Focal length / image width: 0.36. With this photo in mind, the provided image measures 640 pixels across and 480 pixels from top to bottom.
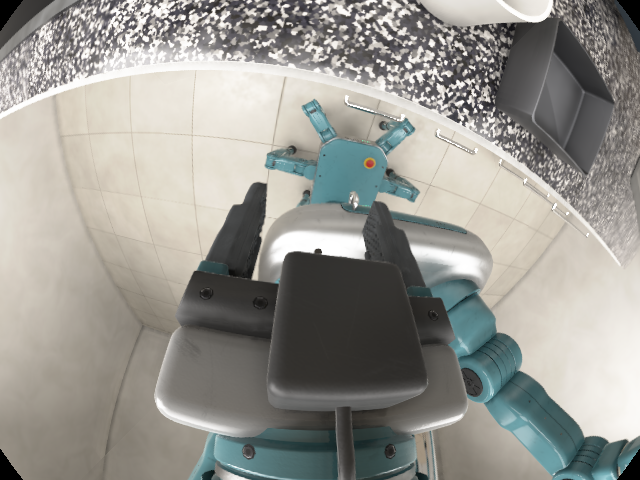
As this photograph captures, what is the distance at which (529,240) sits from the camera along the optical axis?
1490 mm

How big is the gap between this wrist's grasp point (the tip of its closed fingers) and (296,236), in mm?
172

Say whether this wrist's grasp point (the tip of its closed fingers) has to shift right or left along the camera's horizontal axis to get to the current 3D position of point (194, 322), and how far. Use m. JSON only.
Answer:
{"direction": "left", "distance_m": 0.035}

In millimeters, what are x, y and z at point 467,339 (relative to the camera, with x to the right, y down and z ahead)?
(257, 174, 318)

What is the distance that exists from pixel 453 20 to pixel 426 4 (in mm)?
26

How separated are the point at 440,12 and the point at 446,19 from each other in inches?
0.43

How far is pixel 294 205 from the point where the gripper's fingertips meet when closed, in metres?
1.171

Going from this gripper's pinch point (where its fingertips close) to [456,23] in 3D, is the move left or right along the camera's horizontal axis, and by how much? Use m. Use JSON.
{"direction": "right", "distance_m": 0.116}

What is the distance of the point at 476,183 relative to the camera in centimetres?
117.9

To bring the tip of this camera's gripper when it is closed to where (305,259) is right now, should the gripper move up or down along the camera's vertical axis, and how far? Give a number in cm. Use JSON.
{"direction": "down", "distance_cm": 2.6}

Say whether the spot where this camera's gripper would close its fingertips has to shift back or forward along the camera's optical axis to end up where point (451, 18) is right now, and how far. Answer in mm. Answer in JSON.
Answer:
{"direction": "back", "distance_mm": 56}

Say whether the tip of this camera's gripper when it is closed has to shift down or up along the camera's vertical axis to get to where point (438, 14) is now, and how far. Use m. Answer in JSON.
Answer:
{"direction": "up", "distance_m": 0.164}

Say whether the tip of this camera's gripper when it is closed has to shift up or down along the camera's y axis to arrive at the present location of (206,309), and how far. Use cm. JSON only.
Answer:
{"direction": "down", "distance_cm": 4.3}

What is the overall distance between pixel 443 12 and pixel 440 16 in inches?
0.44

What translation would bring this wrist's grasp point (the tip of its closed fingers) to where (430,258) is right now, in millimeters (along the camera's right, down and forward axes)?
(182, 52, 190)

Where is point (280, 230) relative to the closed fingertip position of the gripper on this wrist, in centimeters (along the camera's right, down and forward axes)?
(-5.7, 0.8, 17.8)

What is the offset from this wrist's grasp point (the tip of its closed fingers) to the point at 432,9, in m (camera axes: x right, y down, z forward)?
(0.094, -0.167, -0.054)

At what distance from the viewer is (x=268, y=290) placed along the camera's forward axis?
7.1 centimetres

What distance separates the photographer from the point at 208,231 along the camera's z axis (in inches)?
55.98

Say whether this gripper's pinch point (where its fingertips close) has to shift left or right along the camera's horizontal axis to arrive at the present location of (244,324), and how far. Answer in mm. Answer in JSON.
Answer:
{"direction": "left", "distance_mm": 20}
